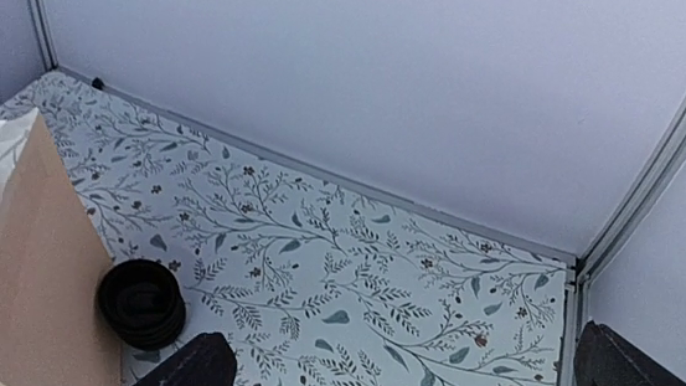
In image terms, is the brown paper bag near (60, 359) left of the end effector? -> Yes.
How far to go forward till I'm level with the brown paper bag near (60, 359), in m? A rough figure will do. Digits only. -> 0.08
